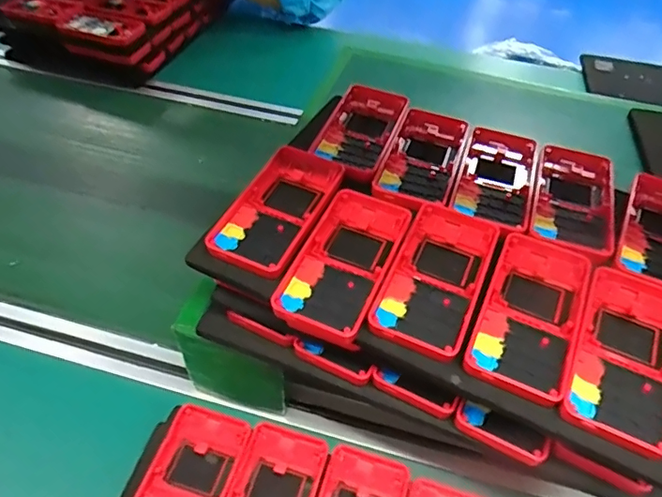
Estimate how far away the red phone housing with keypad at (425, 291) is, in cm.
37.8
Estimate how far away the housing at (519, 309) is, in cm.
36.2
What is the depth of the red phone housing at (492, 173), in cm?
44.9
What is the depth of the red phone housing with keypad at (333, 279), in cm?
38.5
